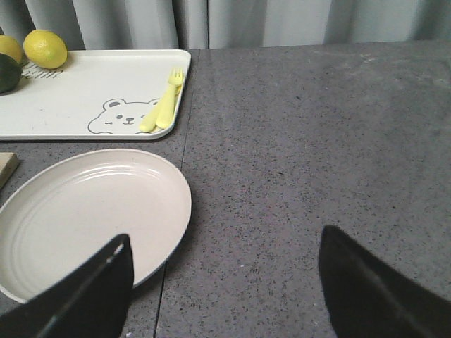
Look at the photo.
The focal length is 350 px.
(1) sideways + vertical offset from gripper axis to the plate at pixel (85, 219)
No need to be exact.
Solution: Move 15 cm left and 12 cm down.
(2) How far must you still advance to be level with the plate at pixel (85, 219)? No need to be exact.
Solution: About 23 cm.
